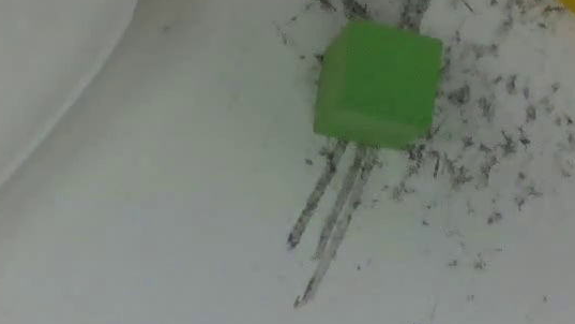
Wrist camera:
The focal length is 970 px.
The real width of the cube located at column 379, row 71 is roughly 4.3 cm.
